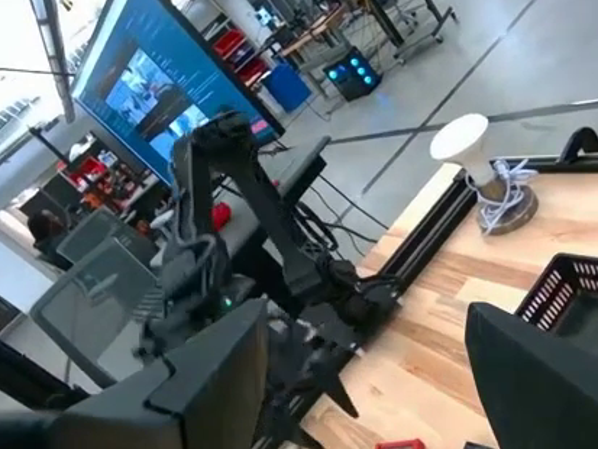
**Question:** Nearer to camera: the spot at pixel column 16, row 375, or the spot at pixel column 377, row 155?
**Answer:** the spot at pixel column 16, row 375

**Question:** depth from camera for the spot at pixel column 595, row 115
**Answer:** 239 centimeters

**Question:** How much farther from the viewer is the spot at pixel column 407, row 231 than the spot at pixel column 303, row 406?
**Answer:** 19 centimeters

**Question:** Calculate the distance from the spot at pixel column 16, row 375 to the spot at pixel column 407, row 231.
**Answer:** 68 centimeters

